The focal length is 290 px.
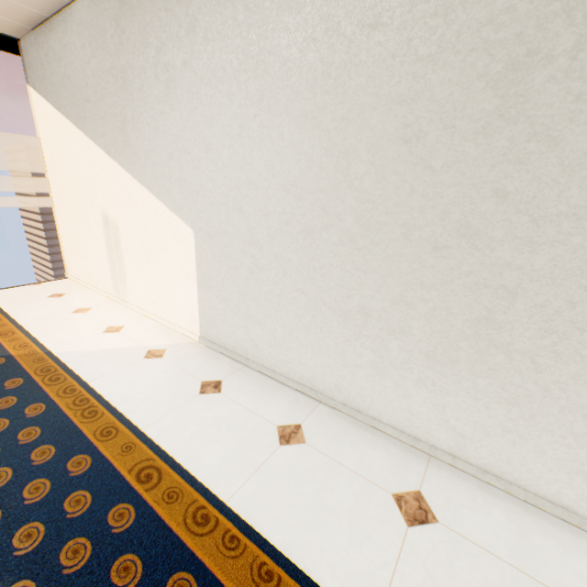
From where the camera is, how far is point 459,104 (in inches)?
50.8

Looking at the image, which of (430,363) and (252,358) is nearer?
(430,363)

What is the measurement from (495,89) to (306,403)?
2016 millimetres

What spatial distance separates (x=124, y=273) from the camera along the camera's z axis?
347 cm

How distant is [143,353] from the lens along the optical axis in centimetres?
264

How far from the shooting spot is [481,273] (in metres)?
1.40

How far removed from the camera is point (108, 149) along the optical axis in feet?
9.89

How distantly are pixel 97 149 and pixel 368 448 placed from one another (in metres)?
3.81

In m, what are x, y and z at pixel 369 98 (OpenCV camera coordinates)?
(0.38, -0.99, 1.49)

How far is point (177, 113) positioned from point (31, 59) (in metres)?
2.88

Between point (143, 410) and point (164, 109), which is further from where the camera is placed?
point (164, 109)

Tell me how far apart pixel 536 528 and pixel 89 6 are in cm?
489

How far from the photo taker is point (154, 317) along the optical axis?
3285 mm

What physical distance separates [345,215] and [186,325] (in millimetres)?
2019

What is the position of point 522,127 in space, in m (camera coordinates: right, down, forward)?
(0.93, -0.67, 1.19)

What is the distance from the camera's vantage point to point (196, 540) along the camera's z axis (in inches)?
49.6

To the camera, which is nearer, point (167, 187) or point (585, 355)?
point (585, 355)

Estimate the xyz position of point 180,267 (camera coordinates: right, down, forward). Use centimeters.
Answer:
(-108, -25, 279)

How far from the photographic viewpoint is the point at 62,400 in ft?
6.61

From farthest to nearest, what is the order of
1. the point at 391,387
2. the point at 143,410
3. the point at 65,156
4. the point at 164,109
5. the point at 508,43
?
the point at 65,156 → the point at 164,109 → the point at 143,410 → the point at 391,387 → the point at 508,43

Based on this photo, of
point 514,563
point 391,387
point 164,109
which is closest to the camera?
point 514,563

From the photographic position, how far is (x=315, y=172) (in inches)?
69.2

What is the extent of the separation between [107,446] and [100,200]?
282cm
